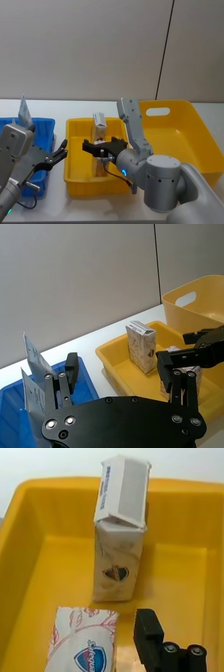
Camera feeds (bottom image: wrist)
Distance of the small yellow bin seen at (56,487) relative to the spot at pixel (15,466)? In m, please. 0.164
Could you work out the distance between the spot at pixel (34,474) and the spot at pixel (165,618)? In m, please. 0.249
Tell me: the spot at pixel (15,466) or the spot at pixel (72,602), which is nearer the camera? spot at pixel (72,602)
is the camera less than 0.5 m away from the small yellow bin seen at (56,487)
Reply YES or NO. YES
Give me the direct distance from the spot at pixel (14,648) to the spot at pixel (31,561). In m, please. 0.088
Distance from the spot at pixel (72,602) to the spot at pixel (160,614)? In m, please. 0.077
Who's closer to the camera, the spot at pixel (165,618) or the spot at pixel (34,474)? spot at pixel (165,618)
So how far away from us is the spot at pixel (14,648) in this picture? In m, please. 0.284
